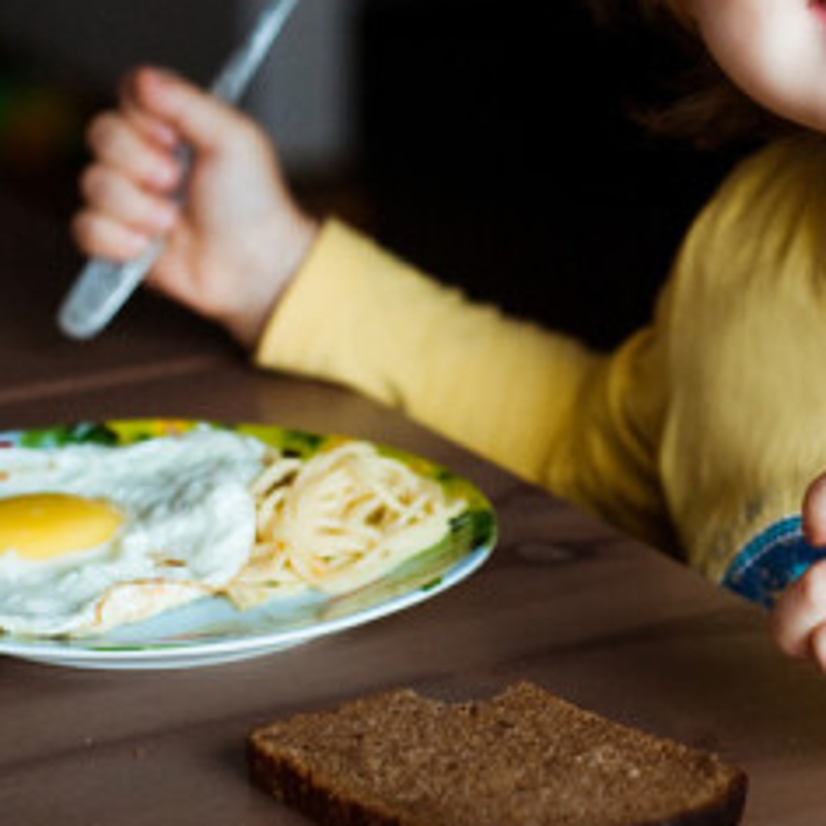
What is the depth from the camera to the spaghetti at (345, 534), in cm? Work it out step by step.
Edges: (232, 578), (463, 509)
True size across the view: about 7.8 cm
Apparent size = sqrt((463 - 232)^2 + (578 - 509)^2) = 241 px
Focal length: about 2900 px
Depth = focal length * true size / apparent size = 2900 * 7.8 / 241 = 93.9 cm
